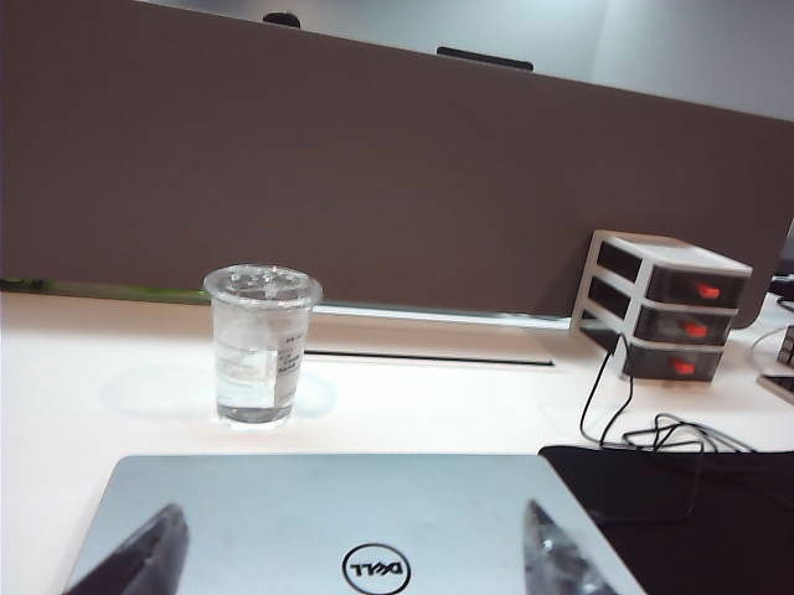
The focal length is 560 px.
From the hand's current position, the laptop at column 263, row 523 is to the left.
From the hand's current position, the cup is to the left.
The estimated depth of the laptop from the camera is 0.354 m.
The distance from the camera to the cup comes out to 0.441 m.
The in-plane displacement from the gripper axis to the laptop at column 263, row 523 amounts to 0.082 m left and 0.215 m down.
